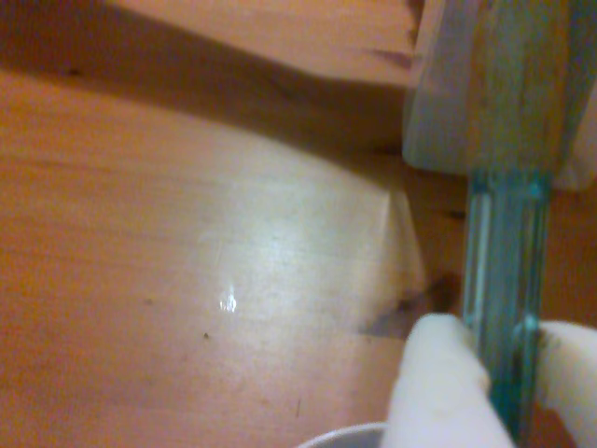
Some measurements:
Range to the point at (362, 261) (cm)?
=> Roughly 13.4 centimetres.
